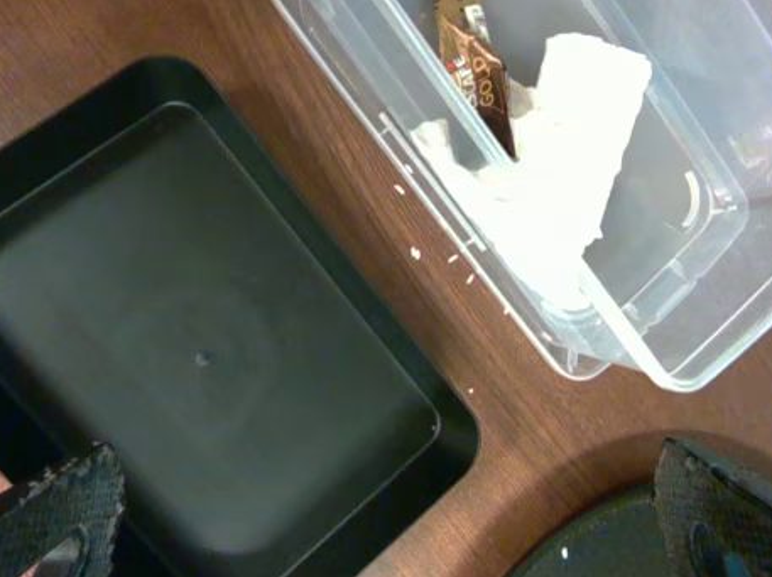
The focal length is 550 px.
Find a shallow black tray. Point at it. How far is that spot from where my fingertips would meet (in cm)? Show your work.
Where the fingertips would meet: pixel (387, 470), depth ≈ 9.5 cm
Shallow black tray: pixel (112, 294), depth ≈ 29.8 cm
Forward = object depth - fingertip depth = 29.8 - 9.5 = 20.3 cm
Right of the fingertips ≈ -15.2 cm
Down from the fingertips ≈ -2.4 cm
Distance = √(forward² + right² + down²) = √(20.3² + (-15.2)² + (-2.4)²) = 25.5 cm
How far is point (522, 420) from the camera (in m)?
0.350
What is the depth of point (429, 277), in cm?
33.9
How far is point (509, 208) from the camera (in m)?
0.314
